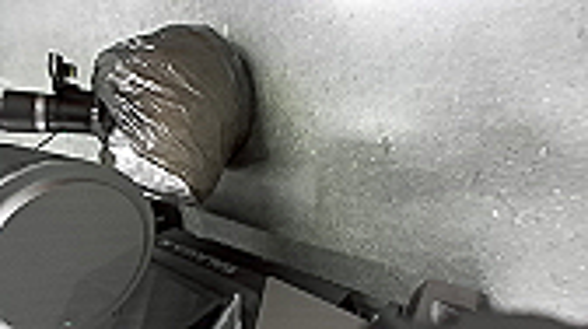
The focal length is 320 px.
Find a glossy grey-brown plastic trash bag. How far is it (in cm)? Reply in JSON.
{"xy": [187, 96], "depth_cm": 42.5}
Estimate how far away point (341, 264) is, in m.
0.481
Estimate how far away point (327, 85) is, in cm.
46.4
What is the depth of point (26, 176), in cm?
22.6
